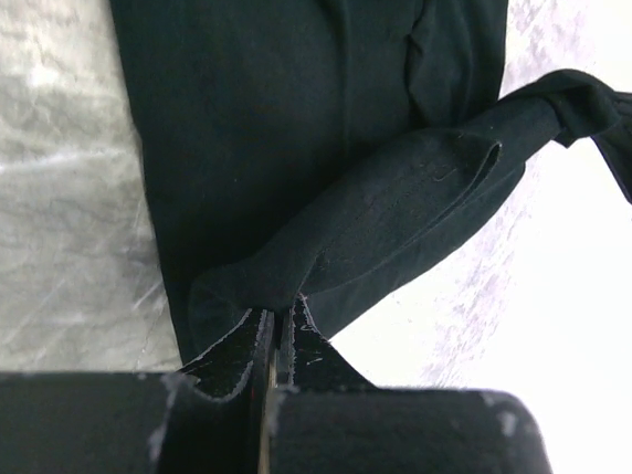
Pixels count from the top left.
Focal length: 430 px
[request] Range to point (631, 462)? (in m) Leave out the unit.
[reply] 0.558
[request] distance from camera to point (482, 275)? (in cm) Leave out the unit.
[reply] 52.8
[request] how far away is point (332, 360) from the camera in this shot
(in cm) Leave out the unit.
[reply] 8.7
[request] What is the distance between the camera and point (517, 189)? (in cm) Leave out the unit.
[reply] 51.4
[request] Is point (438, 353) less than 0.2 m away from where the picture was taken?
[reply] No.
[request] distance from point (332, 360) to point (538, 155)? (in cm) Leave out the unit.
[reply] 52.8
